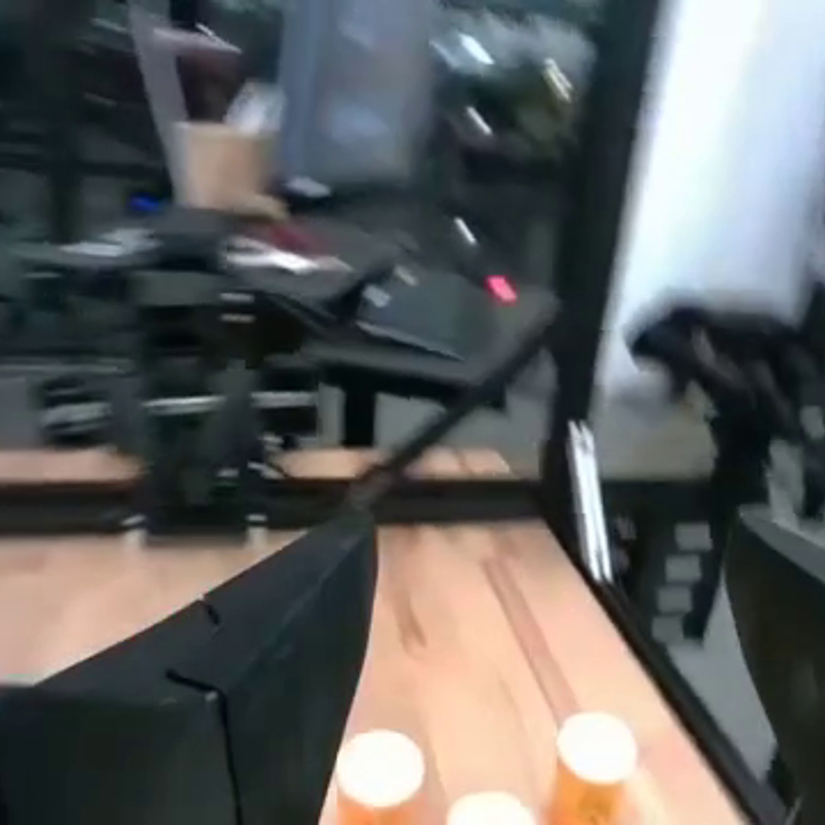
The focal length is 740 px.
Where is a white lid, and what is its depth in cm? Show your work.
Location: (592, 743)
Edge pixels: (558, 749), (635, 749)
Apparent span = 635 − 558 = 77 px
Real span ≈ 4.8 cm
Depth = focal length × real span / apparent span = 740 × 4.8 / 77 = 46.1 cm
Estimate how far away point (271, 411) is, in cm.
54.6
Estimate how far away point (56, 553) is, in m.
0.664
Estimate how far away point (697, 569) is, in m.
0.946
